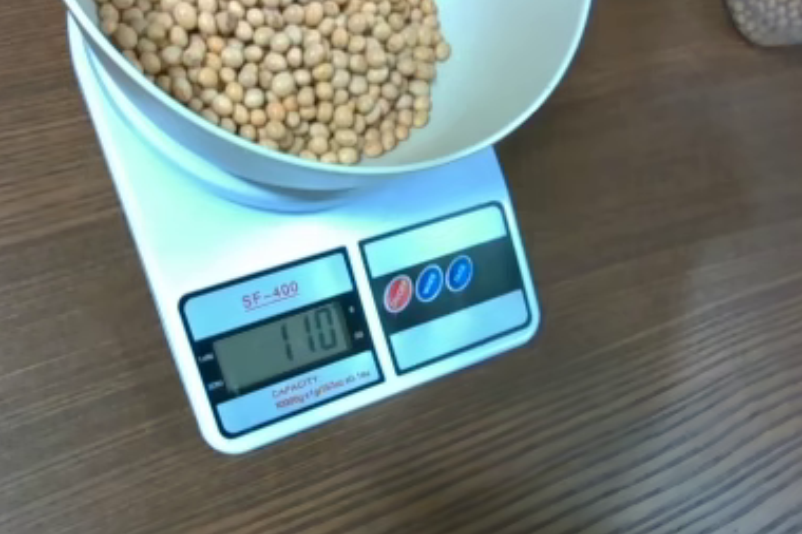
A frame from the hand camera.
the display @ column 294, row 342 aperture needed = 2.0cm.
